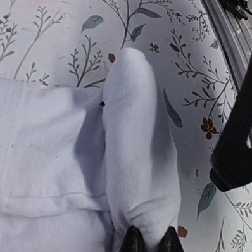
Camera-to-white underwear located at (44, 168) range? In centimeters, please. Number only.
9
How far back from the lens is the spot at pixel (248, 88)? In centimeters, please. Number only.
7
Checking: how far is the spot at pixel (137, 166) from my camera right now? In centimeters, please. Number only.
9
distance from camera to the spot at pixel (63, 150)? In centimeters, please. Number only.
10
